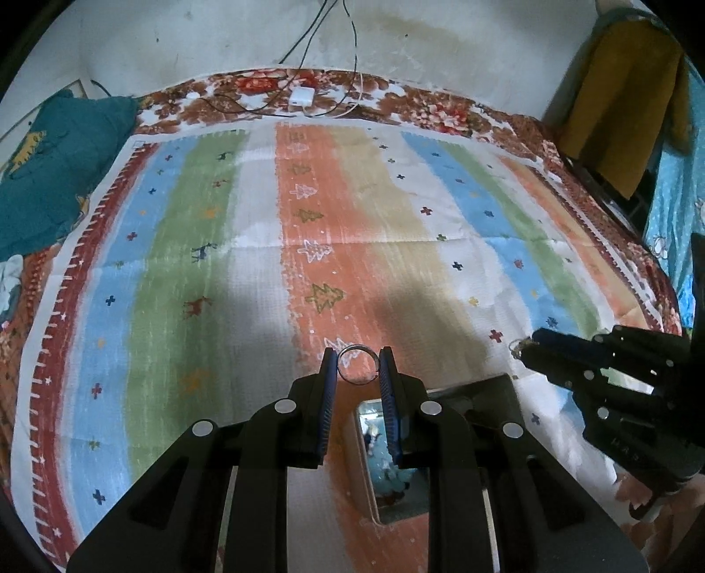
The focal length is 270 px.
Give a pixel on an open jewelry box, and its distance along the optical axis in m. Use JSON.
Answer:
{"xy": [389, 485], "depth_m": 0.189}

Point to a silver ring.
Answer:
(358, 364)

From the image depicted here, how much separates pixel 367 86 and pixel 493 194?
566 mm

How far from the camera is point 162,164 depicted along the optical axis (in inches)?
15.67

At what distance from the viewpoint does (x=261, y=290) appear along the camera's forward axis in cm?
28.6

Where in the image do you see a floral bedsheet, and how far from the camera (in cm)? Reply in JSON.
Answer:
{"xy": [441, 110], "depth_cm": 76.6}

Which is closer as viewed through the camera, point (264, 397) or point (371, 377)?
point (264, 397)

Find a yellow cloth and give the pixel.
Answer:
(626, 97)

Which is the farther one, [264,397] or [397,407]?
[264,397]

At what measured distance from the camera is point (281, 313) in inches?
10.82

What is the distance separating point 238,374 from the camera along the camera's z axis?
0.23 m

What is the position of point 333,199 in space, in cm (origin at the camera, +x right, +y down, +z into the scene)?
(-3.6, -14.2, 40.4)

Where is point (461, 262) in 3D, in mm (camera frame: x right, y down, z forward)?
(152, -42, 373)

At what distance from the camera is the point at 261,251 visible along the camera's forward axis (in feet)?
1.04

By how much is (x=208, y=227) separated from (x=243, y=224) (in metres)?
0.05

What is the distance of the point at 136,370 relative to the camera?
0.20 m

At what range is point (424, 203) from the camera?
0.44 m

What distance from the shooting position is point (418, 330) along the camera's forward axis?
295 millimetres

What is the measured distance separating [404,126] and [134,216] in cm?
69.5

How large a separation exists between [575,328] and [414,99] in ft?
2.78

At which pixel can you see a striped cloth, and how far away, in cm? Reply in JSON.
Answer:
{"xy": [309, 221], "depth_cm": 36.4}

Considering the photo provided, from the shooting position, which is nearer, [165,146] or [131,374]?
[131,374]

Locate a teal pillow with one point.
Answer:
[57,176]
